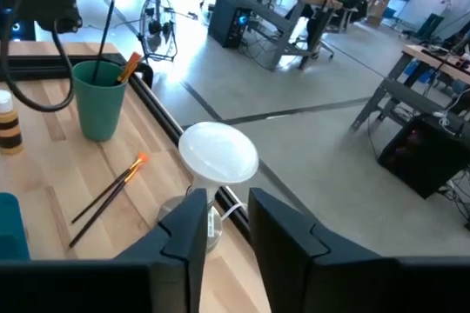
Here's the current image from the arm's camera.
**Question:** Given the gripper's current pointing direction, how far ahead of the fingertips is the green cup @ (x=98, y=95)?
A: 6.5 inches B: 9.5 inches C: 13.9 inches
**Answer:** C

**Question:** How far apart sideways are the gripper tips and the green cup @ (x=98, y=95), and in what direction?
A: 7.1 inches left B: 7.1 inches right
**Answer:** A

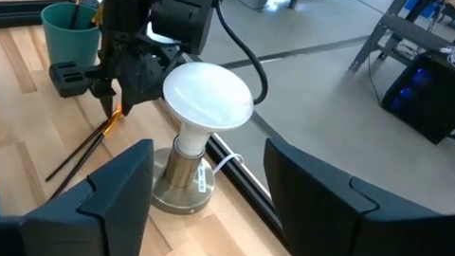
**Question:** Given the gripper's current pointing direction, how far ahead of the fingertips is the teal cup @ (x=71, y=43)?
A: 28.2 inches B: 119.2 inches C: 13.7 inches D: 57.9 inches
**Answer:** C

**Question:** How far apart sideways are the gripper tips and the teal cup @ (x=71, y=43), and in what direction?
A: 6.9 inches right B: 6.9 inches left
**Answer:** B

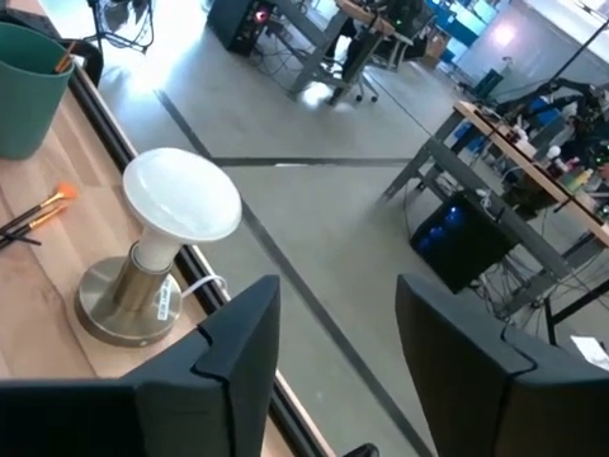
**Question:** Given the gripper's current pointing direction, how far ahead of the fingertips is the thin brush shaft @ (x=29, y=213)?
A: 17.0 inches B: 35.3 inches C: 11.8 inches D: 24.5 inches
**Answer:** C

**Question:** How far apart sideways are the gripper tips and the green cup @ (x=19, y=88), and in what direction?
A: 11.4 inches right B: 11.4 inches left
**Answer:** B

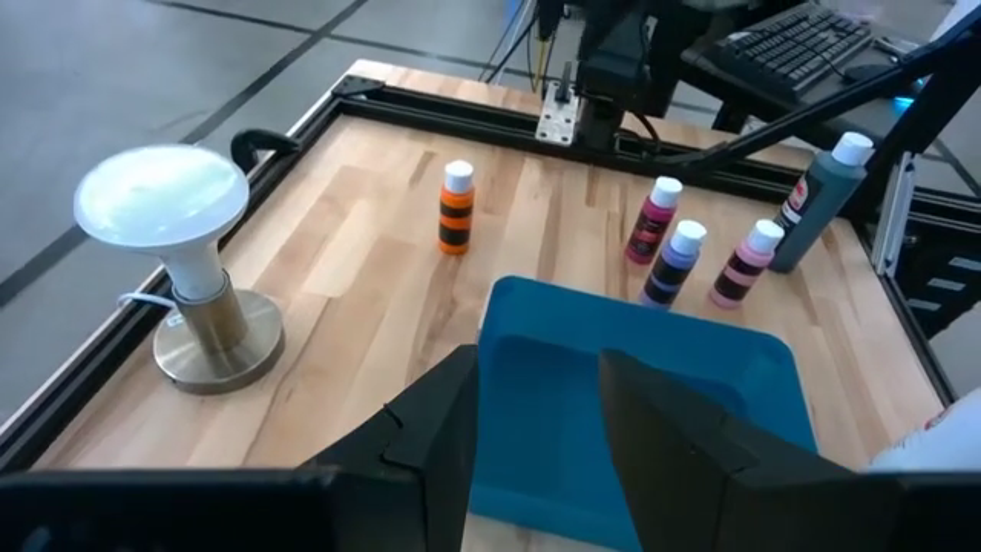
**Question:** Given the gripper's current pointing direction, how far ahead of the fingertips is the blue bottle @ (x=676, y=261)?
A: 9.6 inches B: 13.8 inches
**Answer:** B

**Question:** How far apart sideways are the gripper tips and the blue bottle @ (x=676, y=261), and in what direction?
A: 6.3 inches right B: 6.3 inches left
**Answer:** A

